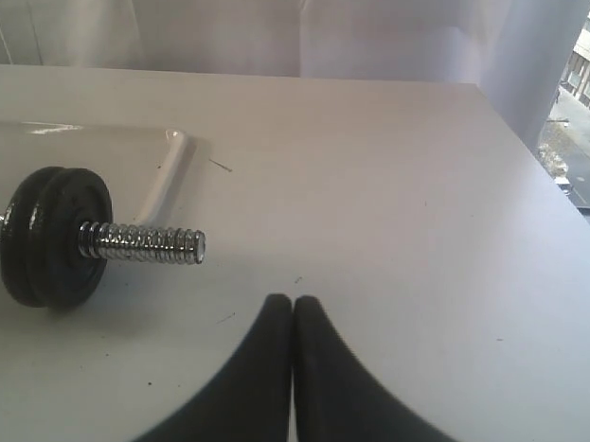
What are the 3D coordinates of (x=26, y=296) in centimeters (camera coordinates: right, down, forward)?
(-15.3, 4.3, 26.9)

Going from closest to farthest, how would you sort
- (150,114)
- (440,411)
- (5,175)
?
(440,411), (5,175), (150,114)

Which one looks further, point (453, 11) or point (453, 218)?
point (453, 11)

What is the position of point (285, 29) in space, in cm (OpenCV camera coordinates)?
(-1.4, -28.3, 68.0)

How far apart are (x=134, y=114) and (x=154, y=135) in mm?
73

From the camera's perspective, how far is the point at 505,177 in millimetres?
473

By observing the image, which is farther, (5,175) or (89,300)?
(5,175)

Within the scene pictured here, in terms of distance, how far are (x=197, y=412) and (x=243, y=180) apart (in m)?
0.397

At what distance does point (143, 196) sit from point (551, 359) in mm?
345

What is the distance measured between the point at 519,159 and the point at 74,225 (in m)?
0.440

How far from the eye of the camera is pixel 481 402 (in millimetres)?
272

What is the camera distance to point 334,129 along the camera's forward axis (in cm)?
55.7

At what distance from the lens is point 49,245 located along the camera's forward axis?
10.16 inches

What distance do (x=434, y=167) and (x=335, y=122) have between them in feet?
0.473

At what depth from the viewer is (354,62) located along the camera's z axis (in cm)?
70.7

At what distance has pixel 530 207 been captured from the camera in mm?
430

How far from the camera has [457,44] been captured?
683 millimetres

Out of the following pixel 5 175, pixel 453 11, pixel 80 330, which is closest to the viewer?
pixel 80 330

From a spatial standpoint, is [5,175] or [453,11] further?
[453,11]

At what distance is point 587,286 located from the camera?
350mm

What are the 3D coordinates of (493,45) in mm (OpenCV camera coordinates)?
(291, -257, 681)

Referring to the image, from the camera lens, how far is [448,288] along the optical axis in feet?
1.131

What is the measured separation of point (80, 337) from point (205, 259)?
10.1 centimetres
